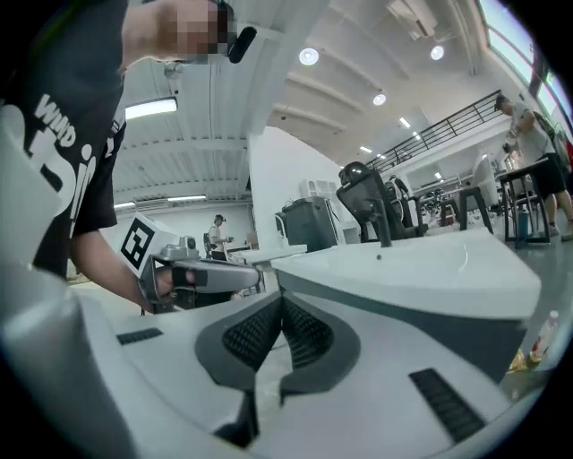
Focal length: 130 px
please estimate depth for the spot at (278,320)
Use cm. approx. 10.1 cm
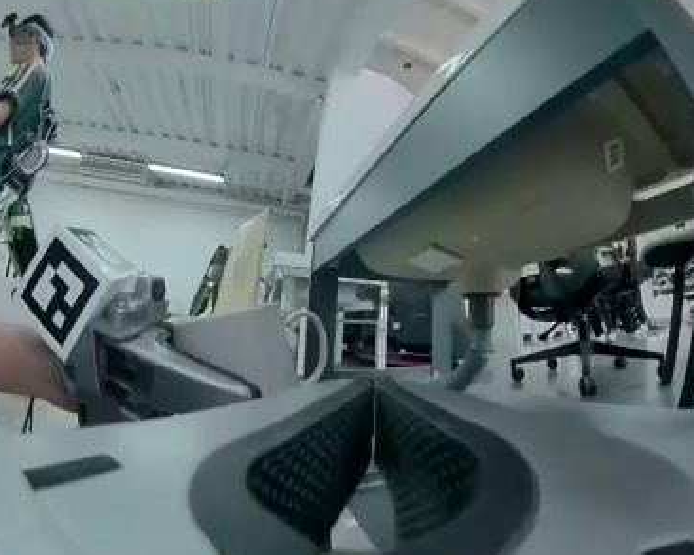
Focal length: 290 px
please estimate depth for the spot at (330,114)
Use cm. approx. 200.4 cm
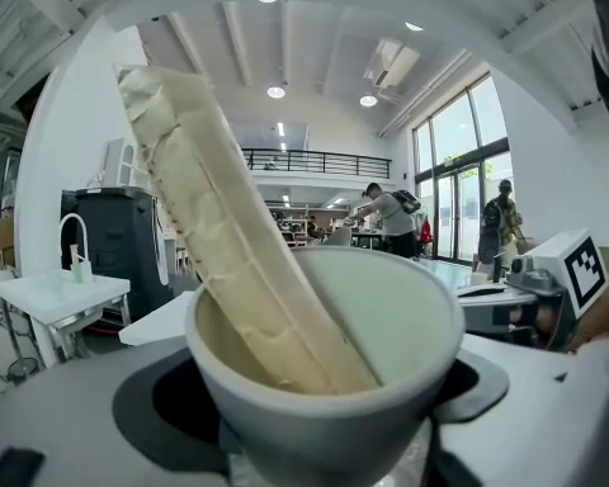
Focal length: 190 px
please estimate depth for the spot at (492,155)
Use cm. approx. 266.3 cm
